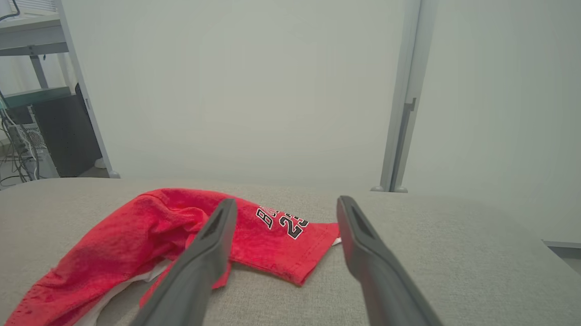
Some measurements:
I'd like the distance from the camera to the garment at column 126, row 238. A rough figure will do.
Approx. 21 cm
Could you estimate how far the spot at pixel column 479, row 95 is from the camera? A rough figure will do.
Approx. 66 cm
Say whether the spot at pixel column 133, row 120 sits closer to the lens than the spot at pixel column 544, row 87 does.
No
